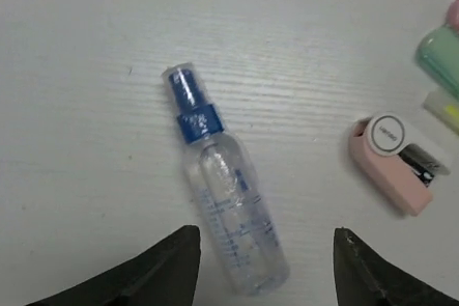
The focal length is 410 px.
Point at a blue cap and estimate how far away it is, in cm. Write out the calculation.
Location: (198, 119)
Opposite edges: (177, 65), (205, 136)
Size in pixels = √((205 - 177)² + (136 - 65)²) = 76 px
Real size ≈ 4.0 cm
Distance from the camera = focal length · real size / size in pixels = 410 · 4.0 / 76 = 21.6 cm
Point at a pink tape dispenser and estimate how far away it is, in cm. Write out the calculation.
Location: (389, 149)
Opposite edges: (354, 126), (427, 185)
Size in pixels = √((427 - 354)² + (185 - 126)²) = 94 px
Real size ≈ 5.8 cm
Distance from the camera = focal length · real size / size in pixels = 410 · 5.8 / 94 = 25.3 cm
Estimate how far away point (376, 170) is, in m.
0.241
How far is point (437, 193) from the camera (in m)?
0.274
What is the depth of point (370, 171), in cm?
24.9
